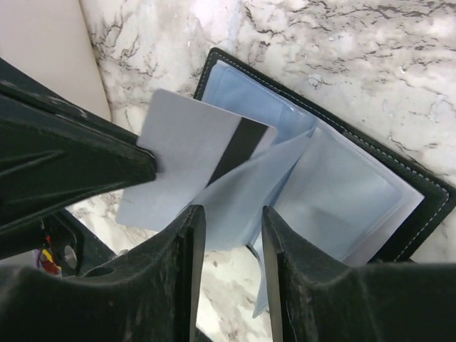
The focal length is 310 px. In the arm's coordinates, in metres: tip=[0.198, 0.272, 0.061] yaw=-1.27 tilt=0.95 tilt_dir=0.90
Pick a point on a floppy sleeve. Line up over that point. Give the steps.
Floppy sleeve: at (246, 192)
Spot straight below the gripper: (276, 197)
Offset right in the picture ~ -0.006 m
Offset up in the picture ~ 0.006 m
Picture right, in the arm's axes = (cos(yaw), sin(yaw)) = (cos(-1.27), sin(-1.27)) = (0.296, -0.955)
Picture up, in the arm's axes = (-sin(yaw), cos(yaw)) = (0.955, 0.296)
Move = offset right * picture right + offset up * picture up = -0.006 * (0.296, -0.955) + 0.006 * (0.955, 0.296) = (0.004, 0.008) m
Goal = tip + move = (0.198, 0.272) + (0.004, 0.008) = (0.202, 0.280) m
Length of the move = sqrt(0.004**2 + 0.008**2) = 0.009 m
Already lined up (within 0.02 m)? 0.009 < 0.02, so yes
